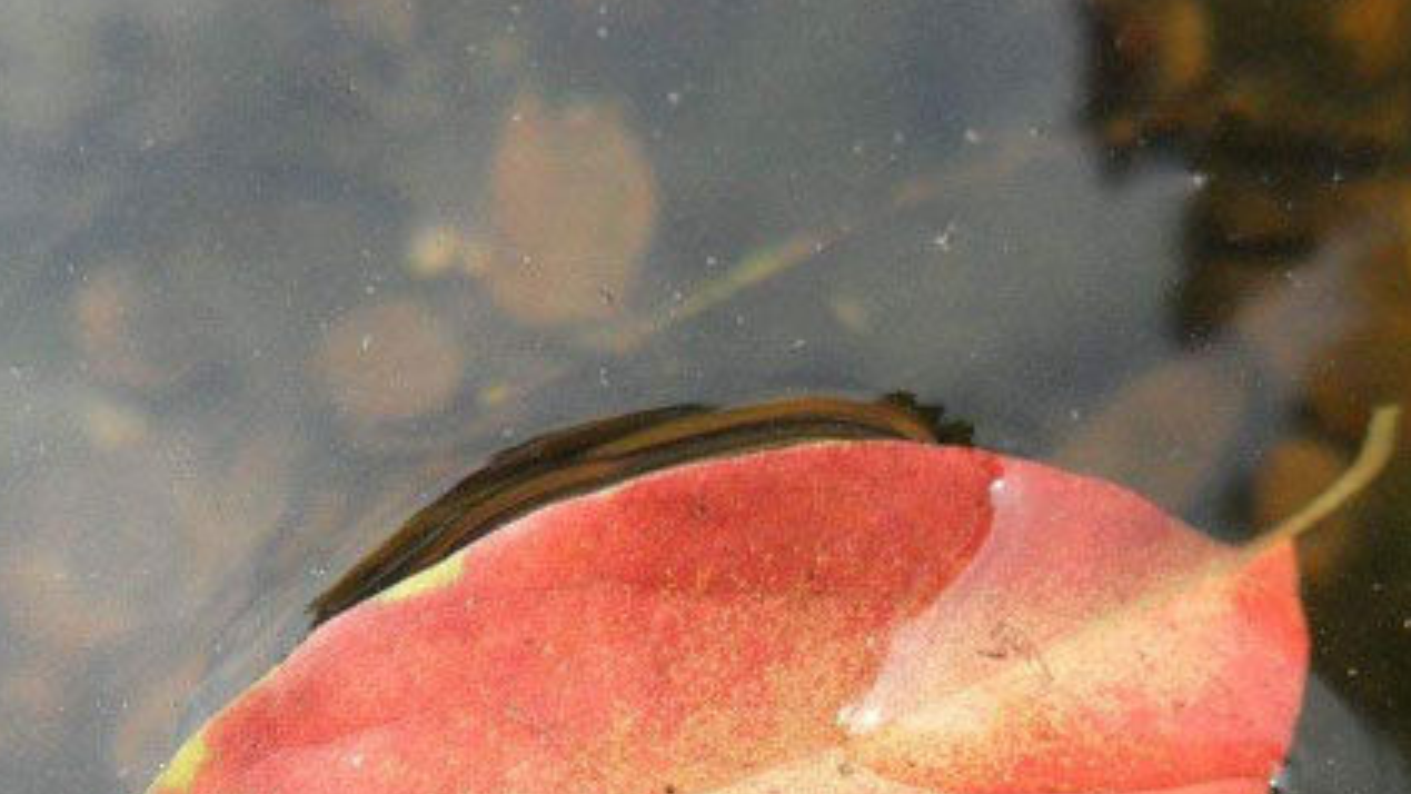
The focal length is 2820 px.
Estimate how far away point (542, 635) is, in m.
0.155
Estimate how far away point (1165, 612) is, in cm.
15.6
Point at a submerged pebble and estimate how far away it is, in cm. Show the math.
Position in the image: (568, 211)
Endpoints: (555, 321), (578, 105)
Apparent size = √((578 − 555)² + (321 − 105)²) = 217 px
Real size ≈ 1.4 cm
Depth = focal length × real size / apparent size = 2820 × 1.4 / 217 = 18.2 cm
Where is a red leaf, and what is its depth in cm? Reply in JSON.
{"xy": [672, 782], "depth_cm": 15.4}
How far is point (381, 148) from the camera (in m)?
0.174
